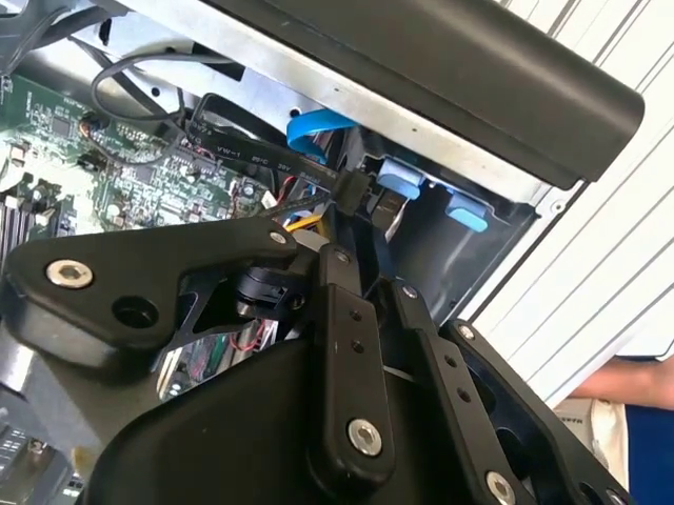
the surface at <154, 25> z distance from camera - 17.9 cm
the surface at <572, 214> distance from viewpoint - 34.2 cm
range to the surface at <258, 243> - 10.5 cm
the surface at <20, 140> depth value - 28.4 cm
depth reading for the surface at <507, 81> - 12.8 cm
